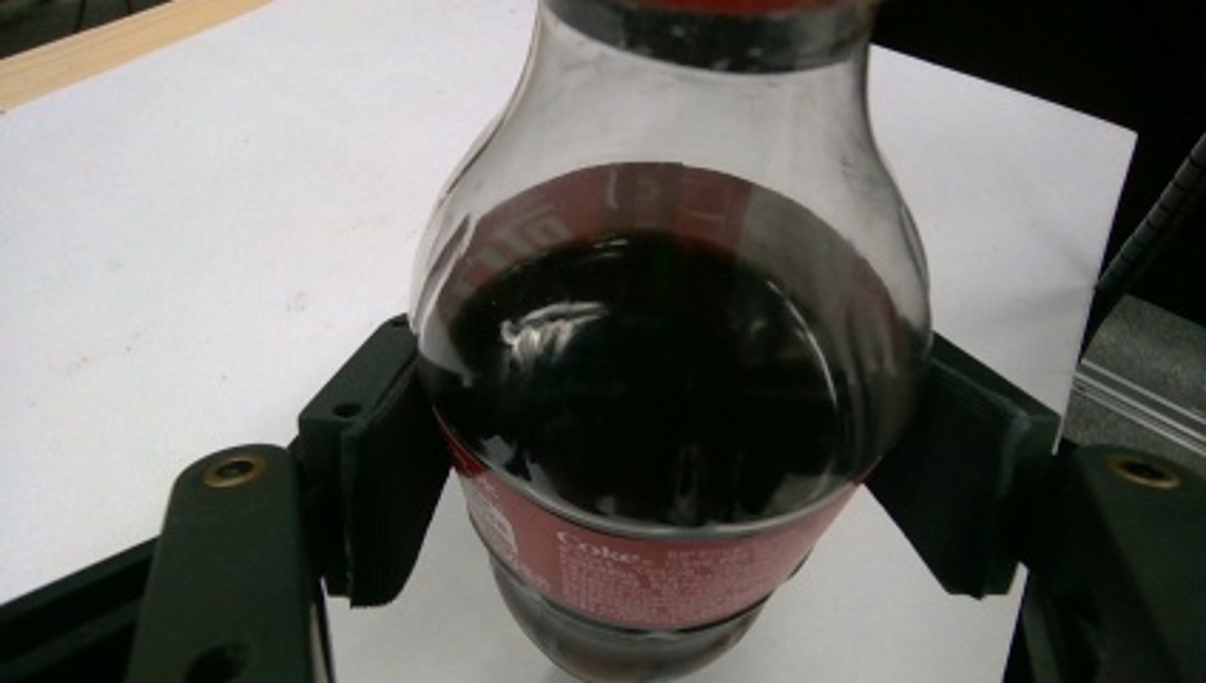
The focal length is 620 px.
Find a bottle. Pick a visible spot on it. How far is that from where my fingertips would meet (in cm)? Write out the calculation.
Where the fingertips would meet: at (658, 352), depth ≈ 11.2 cm
Bottle: at (672, 305), depth ≈ 6.5 cm
Ahead = object depth − fingertip depth = 6.5 − 11.2 = -4.7 cm
Right of the fingertips ≈ -0.3 cm
Down from the fingertips ≈ -0.6 cm
Total distance = √(ahead² + right² + down²) = √((-4.7)² + (-0.3)² + (-0.6)²) = 4.7 cm
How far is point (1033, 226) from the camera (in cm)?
28.8
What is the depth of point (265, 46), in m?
0.36
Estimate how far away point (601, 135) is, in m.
0.06
